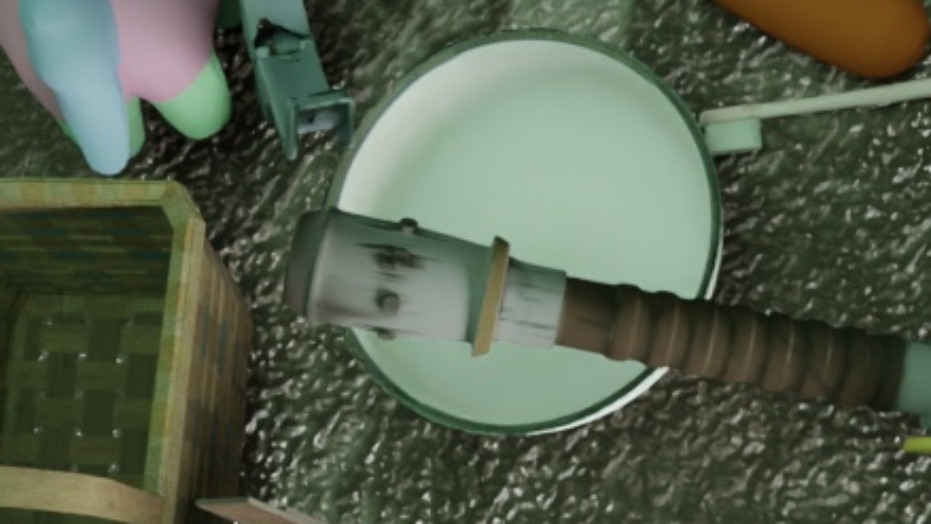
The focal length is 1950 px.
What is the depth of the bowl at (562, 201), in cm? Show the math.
Edges: (521, 32), (521, 437)
Actual size: about 15.5 cm
Apparent size = 437 - 32 = 405 px
Depth = focal length * actual size / apparent size = 1950 * 15.5 / 405 = 74.6 cm
